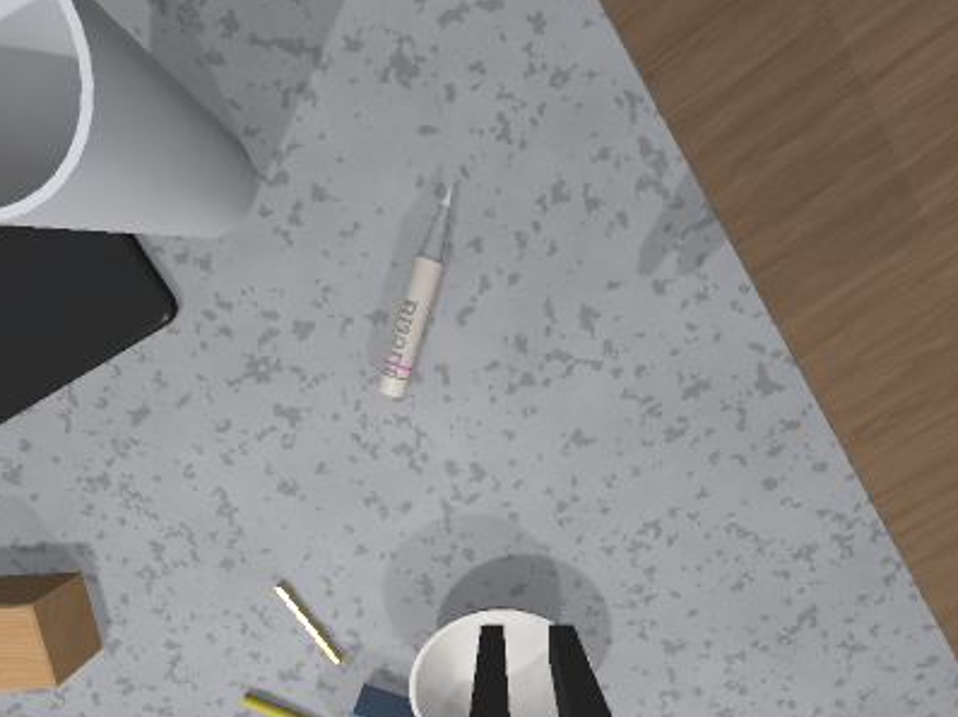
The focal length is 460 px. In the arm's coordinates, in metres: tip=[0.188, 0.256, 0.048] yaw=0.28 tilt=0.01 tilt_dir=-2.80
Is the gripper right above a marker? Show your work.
Marker: at (415, 306)
Where the gripper would land: (507, 463)
Error right in the image: about -0.045 m
Error up in the image: about 0.084 m
Image right, in the arm's axes = (cos(yaw), sin(yaw)) = (cos(0.28), sin(0.28)) = (0.961, 0.276)
Image up, in the arm's axes = (-sin(yaw), cos(yaw)) = (-0.276, 0.961)
Move = error right * image right + error up * image up = -0.045 * (0.961, 0.276) + 0.084 * (-0.276, 0.961) = (-0.066, 0.068) m
Goal = tip + move = (0.188, 0.256) + (-0.066, 0.068) = (0.122, 0.324) m
Distance to move = sqrt((-0.066)^2 + 0.068^2) = 0.095 m
Lined up (within 0.02 m)? 0.095 >= 0.02, so no
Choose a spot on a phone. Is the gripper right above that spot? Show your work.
Phone: at (13, 323)
Where the gripper would land: (507, 463)
Error right in the image: about -0.245 m
Error up in the image: about 0.076 m
Image right, in the arm's axes = (cos(yaw), sin(yaw)) = (cos(0.28), sin(0.28)) = (0.961, 0.276)
Image up, in the arm's axes = (-sin(yaw), cos(yaw)) = (-0.276, 0.961)
Move = error right * image right + error up * image up = -0.245 * (0.961, 0.276) + 0.076 * (-0.276, 0.961) = (-0.256, 0.005) m
Goal = tip + move = (0.188, 0.256) + (-0.256, 0.005) = (-0.068, 0.261) m
Distance to move = sqrt((-0.256)^2 + 0.005^2) = 0.256 m
Lined up (within 0.02 m)? 0.256 >= 0.02, so no
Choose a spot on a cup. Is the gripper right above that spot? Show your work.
Cup: at (18, 104)
Where the gripper would land: (507, 463)
Error right in the image: about -0.177 m
Error up in the image: about 0.153 m
Image right, in the arm's axes = (cos(yaw), sin(yaw)) = (cos(0.28), sin(0.28)) = (0.961, 0.276)
Image up, in the arm's axes = (-sin(yaw), cos(yaw)) = (-0.276, 0.961)
Move = error right * image right + error up * image up = -0.177 * (0.961, 0.276) + 0.153 * (-0.276, 0.961) = (-0.212, 0.098) m
Goal = tip + move = (0.188, 0.256) + (-0.212, 0.098) = (-0.024, 0.354) m
Distance to move = sqrt((-0.212)^2 + 0.098^2) = 0.234 m
Lined up (within 0.02 m)? 0.234 >= 0.02, so no
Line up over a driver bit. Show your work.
Driver bit: at (309, 621)
Where the gripper would land: (507, 463)
Error right in the image: about -0.115 m
Error up in the image: about -0.095 m
Image right, in the arm's axes = (cos(yaw), sin(yaw)) = (cos(0.28), sin(0.28)) = (0.961, 0.276)
Image up, in the arm's axes = (-sin(yaw), cos(yaw)) = (-0.276, 0.961)
Move = error right * image right + error up * image up = -0.115 * (0.961, 0.276) + (-0.095) * (-0.276, 0.961) = (-0.084, -0.123) m
Goal = tip + move = (0.188, 0.256) + (-0.084, -0.123) = (0.104, 0.133) m
Distance to move = sqrt((-0.084)^2 + (-0.123)^2) = 0.149 m
Lined up before the move (within 0.02 m)? 0.149 >= 0.02, so no
